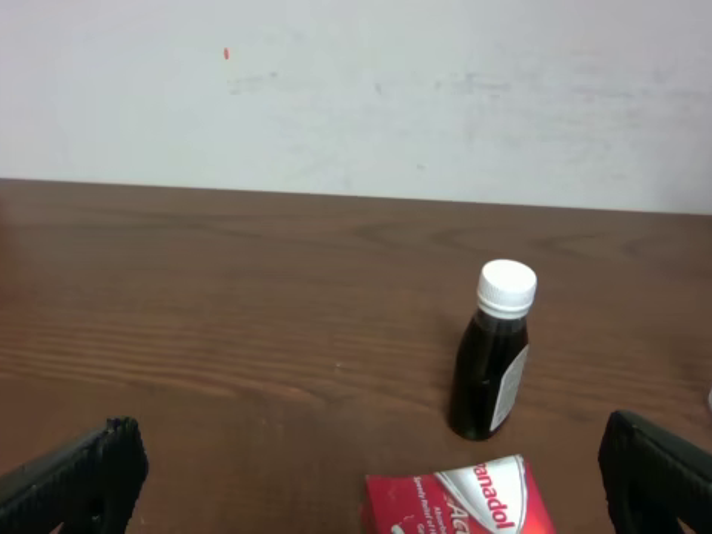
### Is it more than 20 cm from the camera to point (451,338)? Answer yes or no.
Yes.

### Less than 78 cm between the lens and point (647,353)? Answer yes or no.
Yes.

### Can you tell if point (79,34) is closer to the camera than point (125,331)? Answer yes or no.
No.

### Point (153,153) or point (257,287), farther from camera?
point (153,153)

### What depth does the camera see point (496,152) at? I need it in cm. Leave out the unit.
55.8

